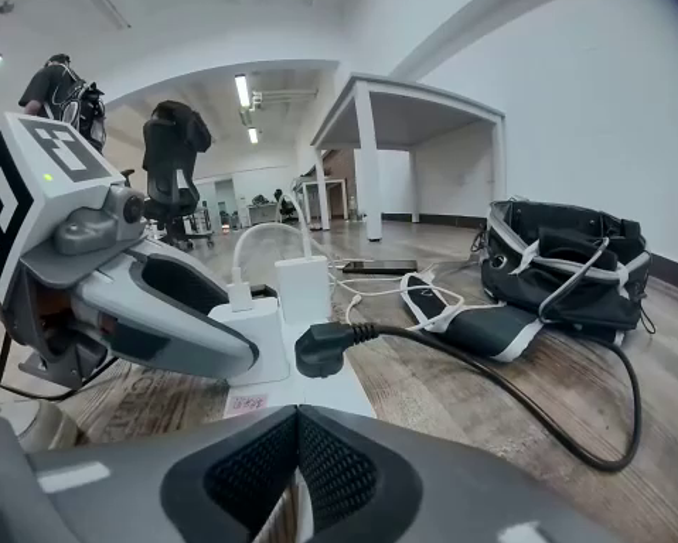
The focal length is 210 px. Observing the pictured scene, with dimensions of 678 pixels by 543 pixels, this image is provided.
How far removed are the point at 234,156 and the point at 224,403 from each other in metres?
6.800

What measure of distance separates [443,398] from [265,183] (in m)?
6.493

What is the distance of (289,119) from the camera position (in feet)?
17.421

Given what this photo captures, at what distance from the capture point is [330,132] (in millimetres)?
1363

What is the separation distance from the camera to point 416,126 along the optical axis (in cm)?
138.2

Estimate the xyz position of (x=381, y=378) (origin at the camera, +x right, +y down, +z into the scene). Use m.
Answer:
(0.039, 0.090, 0.168)

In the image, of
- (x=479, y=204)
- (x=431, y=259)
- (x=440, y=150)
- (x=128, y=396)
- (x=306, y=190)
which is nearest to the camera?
(x=128, y=396)

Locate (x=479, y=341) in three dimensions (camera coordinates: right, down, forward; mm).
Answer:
(131, 60, 176)

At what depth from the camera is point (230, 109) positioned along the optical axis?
4.501m

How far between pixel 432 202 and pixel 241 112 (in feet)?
15.981

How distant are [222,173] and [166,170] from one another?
505.9 cm

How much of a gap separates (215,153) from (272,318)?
6.939 meters

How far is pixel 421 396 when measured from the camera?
5.76 inches

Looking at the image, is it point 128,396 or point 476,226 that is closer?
point 128,396

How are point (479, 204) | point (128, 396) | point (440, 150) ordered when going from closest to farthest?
1. point (128, 396)
2. point (479, 204)
3. point (440, 150)

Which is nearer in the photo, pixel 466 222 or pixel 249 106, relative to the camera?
pixel 466 222

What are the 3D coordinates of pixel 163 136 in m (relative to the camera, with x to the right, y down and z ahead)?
(-1.194, -1.034, 1.106)

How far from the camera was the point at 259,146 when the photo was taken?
541.2 centimetres

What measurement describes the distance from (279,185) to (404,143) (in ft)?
15.595

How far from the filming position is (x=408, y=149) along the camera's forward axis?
191.0 cm

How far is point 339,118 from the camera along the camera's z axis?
1142 millimetres

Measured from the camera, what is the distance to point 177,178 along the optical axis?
50.79 inches

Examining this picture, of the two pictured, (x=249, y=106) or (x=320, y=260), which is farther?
(x=249, y=106)
